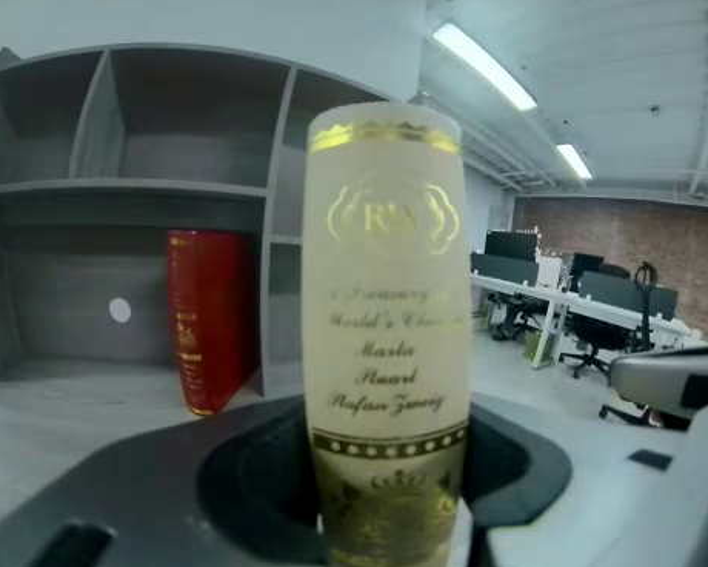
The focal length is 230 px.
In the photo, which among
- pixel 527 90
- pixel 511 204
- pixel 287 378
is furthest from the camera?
pixel 511 204

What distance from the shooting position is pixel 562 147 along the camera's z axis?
183.6 centimetres

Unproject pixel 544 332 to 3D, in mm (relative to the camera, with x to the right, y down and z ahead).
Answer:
(1646, 441, 1608)

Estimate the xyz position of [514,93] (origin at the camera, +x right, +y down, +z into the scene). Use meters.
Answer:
(1.250, -1.572, 1.280)

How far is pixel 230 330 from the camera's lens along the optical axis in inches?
14.18

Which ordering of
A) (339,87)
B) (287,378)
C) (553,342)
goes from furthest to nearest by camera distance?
(553,342) → (287,378) → (339,87)

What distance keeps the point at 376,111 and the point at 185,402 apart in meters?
0.454

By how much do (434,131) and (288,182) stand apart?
0.435m

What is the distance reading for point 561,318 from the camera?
1804mm

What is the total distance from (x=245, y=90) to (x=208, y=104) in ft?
0.274

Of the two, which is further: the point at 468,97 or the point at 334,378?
the point at 468,97

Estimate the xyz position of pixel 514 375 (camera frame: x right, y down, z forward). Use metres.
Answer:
(1.336, 0.795, 1.604)

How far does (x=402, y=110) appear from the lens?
2.32 inches

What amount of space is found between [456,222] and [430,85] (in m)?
2.940

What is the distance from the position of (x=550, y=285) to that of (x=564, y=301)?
242 millimetres

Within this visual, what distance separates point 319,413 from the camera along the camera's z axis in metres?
0.062

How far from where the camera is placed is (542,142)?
2.301 meters

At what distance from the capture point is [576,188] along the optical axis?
9.686ft

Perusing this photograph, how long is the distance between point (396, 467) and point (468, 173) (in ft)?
15.235

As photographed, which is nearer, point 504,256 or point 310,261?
point 310,261

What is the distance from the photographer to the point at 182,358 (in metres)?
0.286

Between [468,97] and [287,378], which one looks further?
[468,97]

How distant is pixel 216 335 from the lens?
325 mm
